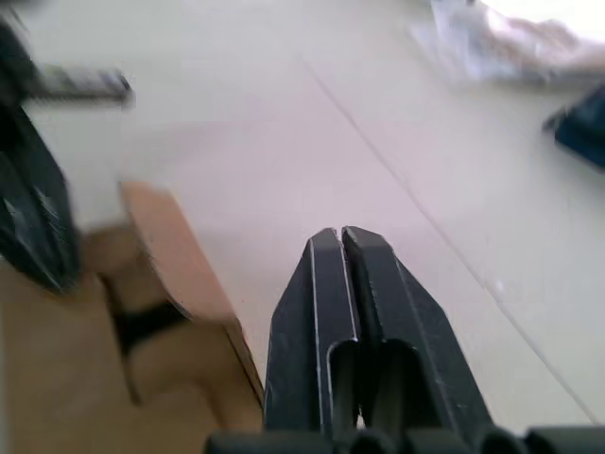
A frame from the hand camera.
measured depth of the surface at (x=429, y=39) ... 0.440 m
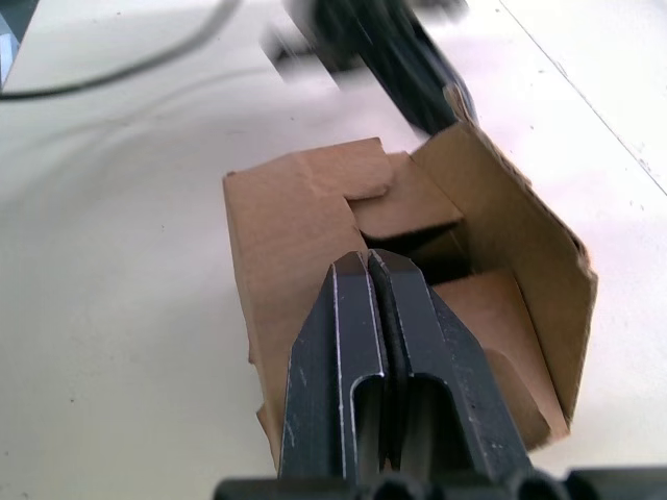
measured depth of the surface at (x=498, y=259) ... 0.105 m
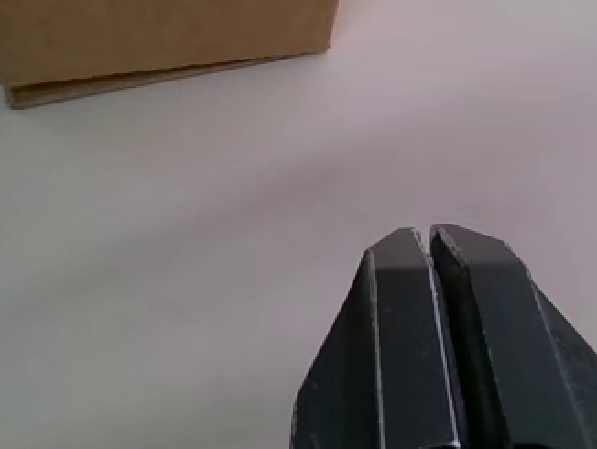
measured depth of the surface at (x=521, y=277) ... 0.075 m
